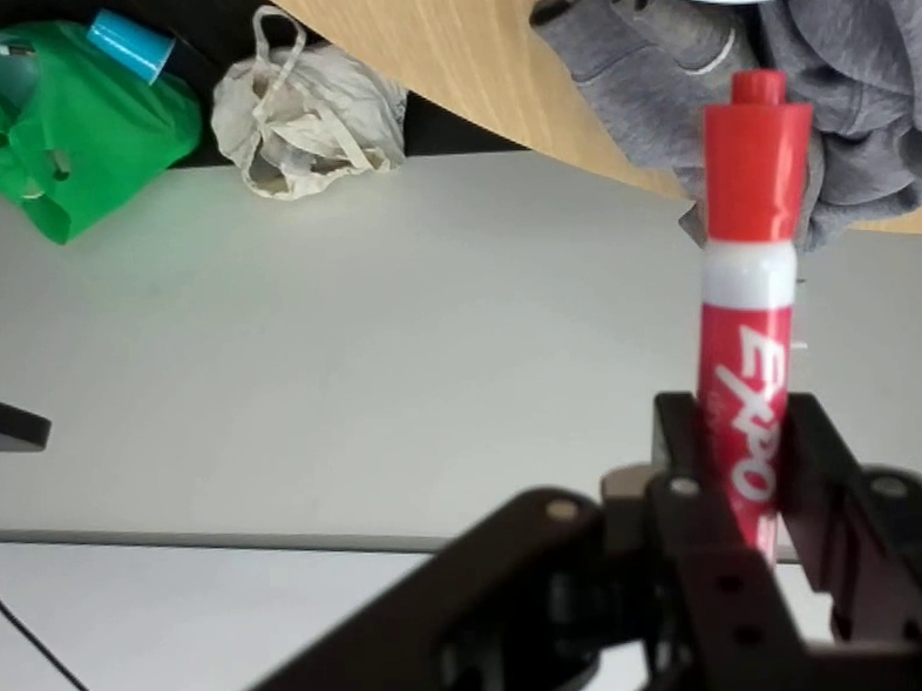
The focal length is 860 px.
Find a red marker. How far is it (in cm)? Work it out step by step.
Pixel: (754, 127)
Edge pixels: (703, 310), (789, 317)
Size in the image = sqrt((789 - 703)^2 + (317 - 310)^2) = 86 px
Actual size: about 1.5 cm
Depth = focal length * actual size / size in the image = 860 * 1.5 / 86 = 15.0 cm
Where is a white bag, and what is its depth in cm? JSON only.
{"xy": [306, 115], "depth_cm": 146.1}
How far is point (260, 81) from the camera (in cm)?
145.3
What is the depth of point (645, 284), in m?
1.504
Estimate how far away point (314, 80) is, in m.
1.441
